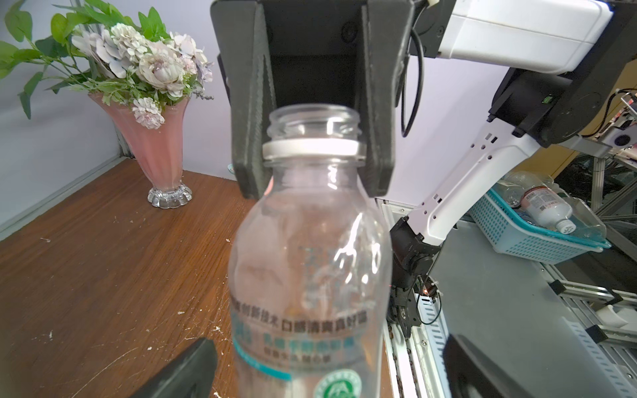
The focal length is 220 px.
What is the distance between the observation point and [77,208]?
478 millimetres

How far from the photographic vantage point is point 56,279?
0.368 m

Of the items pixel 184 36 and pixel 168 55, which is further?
pixel 184 36

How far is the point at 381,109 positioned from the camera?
72mm

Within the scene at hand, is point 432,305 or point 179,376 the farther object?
point 432,305

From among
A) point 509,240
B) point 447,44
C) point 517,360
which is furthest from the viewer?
point 509,240

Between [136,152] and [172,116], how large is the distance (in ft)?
0.358

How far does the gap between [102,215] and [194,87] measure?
33.8 cm

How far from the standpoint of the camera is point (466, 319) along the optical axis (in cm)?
46.9

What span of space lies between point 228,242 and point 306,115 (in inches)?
18.48

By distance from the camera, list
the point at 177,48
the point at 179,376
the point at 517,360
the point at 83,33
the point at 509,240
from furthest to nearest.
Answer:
1. the point at 509,240
2. the point at 517,360
3. the point at 177,48
4. the point at 83,33
5. the point at 179,376

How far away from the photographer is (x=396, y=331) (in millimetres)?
422

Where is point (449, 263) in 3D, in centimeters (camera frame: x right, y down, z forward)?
(33.6, 11.4, 57.7)

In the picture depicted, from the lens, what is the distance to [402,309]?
429mm

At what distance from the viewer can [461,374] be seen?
0.261 ft

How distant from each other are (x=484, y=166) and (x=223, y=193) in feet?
1.873

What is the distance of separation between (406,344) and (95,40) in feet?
2.106

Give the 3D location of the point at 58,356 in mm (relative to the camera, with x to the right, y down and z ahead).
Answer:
(-352, 174, 299)

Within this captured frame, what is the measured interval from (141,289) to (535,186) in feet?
2.948

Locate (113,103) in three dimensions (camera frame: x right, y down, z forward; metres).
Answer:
(-0.310, -0.160, 0.338)

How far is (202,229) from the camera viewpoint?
1.645 feet

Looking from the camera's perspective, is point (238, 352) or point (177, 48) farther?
point (177, 48)

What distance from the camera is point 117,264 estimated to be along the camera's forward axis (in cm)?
40.5
